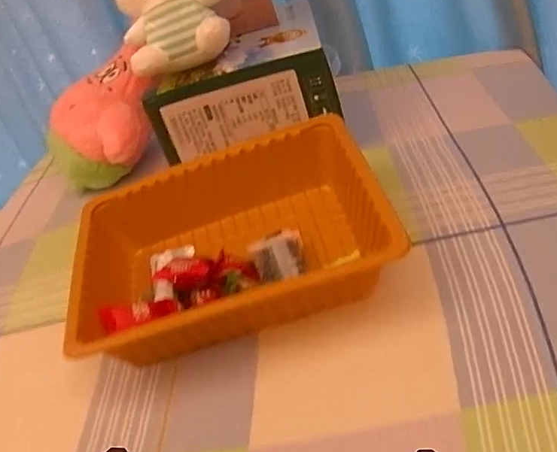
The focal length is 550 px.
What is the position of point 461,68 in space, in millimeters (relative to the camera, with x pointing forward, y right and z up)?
(744, 253, 228)

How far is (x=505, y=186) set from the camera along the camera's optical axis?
51.0 centimetres

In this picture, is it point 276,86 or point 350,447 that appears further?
point 276,86

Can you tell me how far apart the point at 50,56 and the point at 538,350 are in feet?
3.34

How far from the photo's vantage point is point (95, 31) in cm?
96.0

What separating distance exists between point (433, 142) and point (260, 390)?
34.8cm

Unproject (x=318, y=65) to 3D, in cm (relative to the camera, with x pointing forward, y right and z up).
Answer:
(57.7, 4.1, 17.1)

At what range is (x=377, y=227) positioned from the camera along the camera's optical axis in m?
0.44

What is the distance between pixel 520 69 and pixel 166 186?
0.49 metres

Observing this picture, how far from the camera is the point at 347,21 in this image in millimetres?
802

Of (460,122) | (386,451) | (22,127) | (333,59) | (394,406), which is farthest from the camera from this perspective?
(22,127)

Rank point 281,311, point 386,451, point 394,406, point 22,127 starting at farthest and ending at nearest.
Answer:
point 22,127 > point 281,311 > point 394,406 > point 386,451

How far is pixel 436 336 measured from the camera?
1.307 ft

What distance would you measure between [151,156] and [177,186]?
0.747ft

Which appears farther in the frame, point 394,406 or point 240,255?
point 240,255

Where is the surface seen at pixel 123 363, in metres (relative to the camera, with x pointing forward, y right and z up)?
(0.467, -0.136, -0.117)

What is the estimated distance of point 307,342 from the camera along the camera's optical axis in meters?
0.43

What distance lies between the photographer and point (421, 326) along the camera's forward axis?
411mm

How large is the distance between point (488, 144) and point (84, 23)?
2.430 feet

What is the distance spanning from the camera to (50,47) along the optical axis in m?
1.01

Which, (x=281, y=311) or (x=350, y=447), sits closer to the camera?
(x=350, y=447)

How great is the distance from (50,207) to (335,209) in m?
0.43

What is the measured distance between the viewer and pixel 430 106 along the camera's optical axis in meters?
0.67
